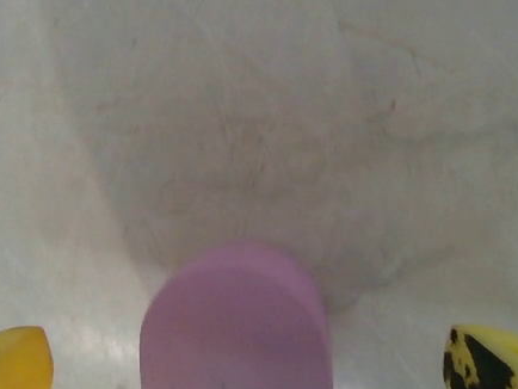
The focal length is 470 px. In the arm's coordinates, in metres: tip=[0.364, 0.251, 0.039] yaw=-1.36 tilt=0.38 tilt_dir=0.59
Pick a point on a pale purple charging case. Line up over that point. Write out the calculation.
Pale purple charging case: pixel (235, 357)
Where the gripper would land: (246, 350)
Error right in the picture: about -0.002 m
Error up in the picture: about -0.001 m
Picture right, in the arm's axes = (cos(yaw), sin(yaw)) = (cos(-1.36), sin(-1.36)) = (0.209, -0.978)
Picture up, in the arm's axes = (-sin(yaw), cos(yaw)) = (0.978, 0.209)
Move = error right * picture right + error up * picture up = -0.002 * (0.209, -0.978) + (-0.001) * (0.978, 0.209) = (-0.001, 0.002) m
Target = tip + move = (0.364, 0.251) + (-0.001, 0.002) = (0.363, 0.253) m
Length of the move = sqrt((-0.001)^2 + 0.002^2) = 0.002 m
Lined up already (within 0.02 m)? 0.002 < 0.02, so yes
